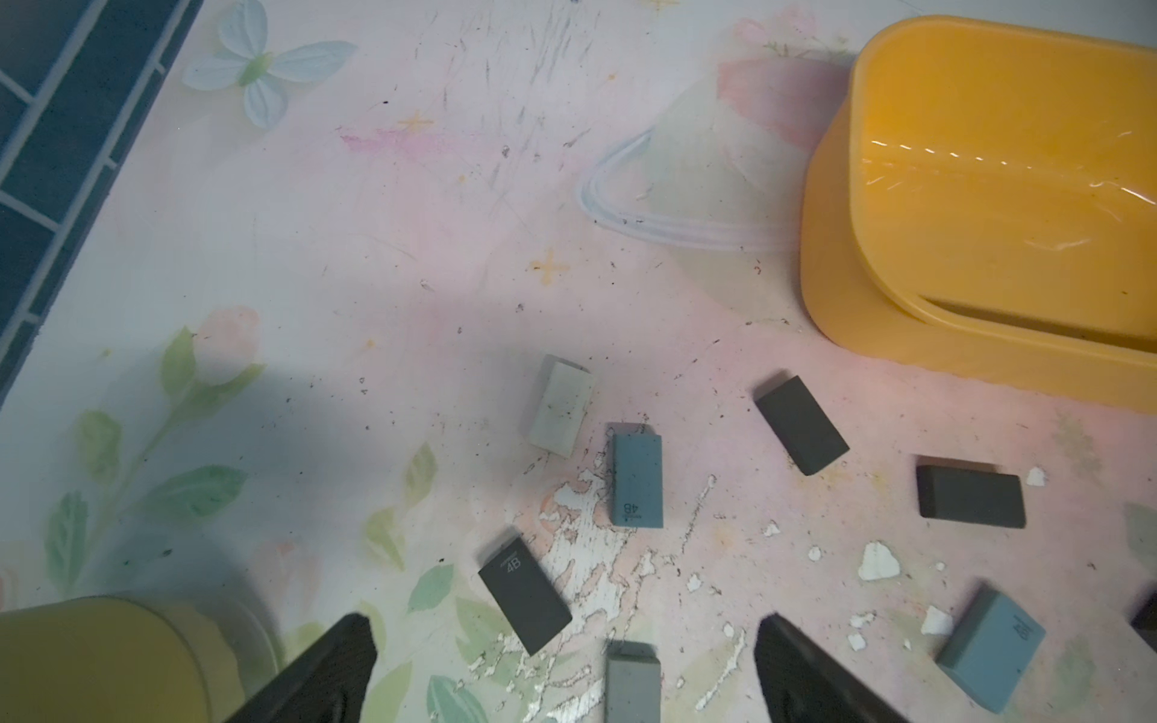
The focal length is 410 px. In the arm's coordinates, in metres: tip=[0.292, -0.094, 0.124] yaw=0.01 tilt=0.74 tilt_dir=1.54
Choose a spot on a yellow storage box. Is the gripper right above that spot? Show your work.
Yellow storage box: at (1002, 187)
Where the gripper would land: (561, 550)
Error right in the picture ≈ 0.274 m
Error up in the picture ≈ 0.198 m
Picture right, in the arm's axes = (cos(yaw), sin(yaw)) = (cos(0.01), sin(0.01)) = (1.000, 0.010)
Picture up, in the arm's axes = (-sin(yaw), cos(yaw)) = (-0.010, 1.000)
Move = error right · picture right + error up · picture up = 0.274 · (1.000, 0.010) + 0.198 · (-0.010, 1.000) = (0.272, 0.201) m
New position = tip + move = (0.292, -0.094) + (0.272, 0.201) = (0.564, 0.107) m
Distance to move = √(0.272² + 0.201²) = 0.338 m
Lined up (within 0.02 m)? 0.338 ≥ 0.02, so no
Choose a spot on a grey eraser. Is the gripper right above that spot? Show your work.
Grey eraser: at (633, 679)
Where the gripper would land: (561, 550)
Error right in the picture ≈ 0.033 m
Error up in the picture ≈ -0.050 m
Picture right, in the arm's axes = (cos(yaw), sin(yaw)) = (cos(0.01), sin(0.01)) = (1.000, 0.010)
Picture up, in the arm's axes = (-sin(yaw), cos(yaw)) = (-0.010, 1.000)
Move = error right · picture right + error up · picture up = 0.033 · (1.000, 0.010) + (-0.050) · (-0.010, 1.000) = (0.034, -0.050) m
New position = tip + move = (0.292, -0.094) + (0.034, -0.050) = (0.326, -0.144) m
Distance to move = √(0.034² + (-0.050)²) = 0.060 m
Lined up (within 0.02 m)? 0.060 ≥ 0.02, so no
